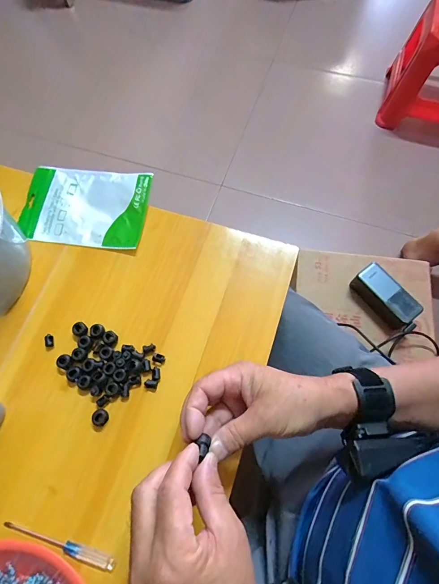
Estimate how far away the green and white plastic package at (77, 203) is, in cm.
47.3
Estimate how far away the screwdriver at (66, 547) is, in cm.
34.1
